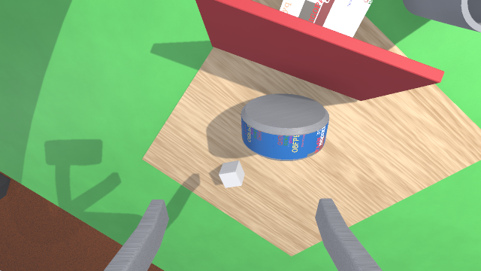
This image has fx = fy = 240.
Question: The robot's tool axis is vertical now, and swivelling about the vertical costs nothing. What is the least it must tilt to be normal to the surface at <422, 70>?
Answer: 32°

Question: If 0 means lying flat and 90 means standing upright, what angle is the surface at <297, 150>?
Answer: 20°

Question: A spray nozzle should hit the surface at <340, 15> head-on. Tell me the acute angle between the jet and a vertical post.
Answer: 0°

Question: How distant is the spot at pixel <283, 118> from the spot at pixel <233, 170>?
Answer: 12.8 cm

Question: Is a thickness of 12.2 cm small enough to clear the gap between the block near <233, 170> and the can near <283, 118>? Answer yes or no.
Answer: no

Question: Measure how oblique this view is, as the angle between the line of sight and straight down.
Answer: 34°

